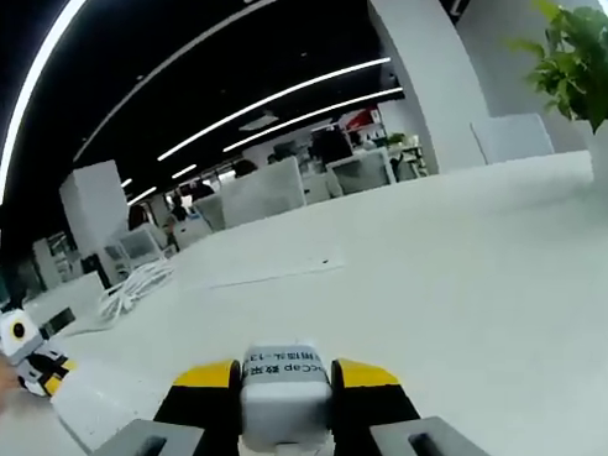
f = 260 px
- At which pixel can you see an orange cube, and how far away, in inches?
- I can't see the orange cube here.
